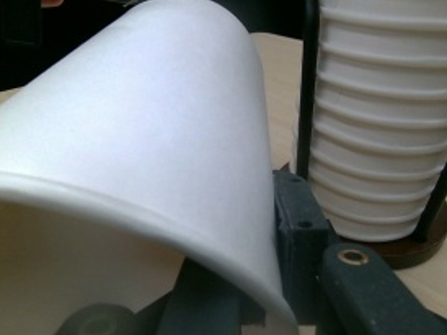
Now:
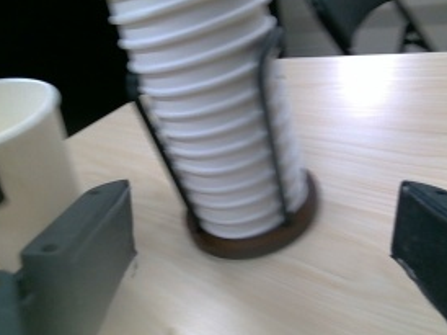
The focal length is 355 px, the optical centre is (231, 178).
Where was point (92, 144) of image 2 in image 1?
hidden
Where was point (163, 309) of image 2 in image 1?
hidden
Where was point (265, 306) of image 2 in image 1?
out of view
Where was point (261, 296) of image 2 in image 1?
hidden
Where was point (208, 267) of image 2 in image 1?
hidden
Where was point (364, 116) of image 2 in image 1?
out of view
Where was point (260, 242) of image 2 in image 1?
[386, 252]
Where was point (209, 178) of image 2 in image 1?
[362, 154]
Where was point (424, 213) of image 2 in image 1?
on the gripper
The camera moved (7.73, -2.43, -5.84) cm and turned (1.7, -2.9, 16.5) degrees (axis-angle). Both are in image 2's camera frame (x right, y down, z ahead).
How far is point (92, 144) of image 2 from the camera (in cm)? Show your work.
Same point in image 1: hidden, so can't triangulate
Estimated depth ≈ 49.5 cm
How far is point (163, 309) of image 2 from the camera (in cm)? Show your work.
Same point in image 1: hidden, so can't triangulate
Estimated depth ≈ 22.4 cm
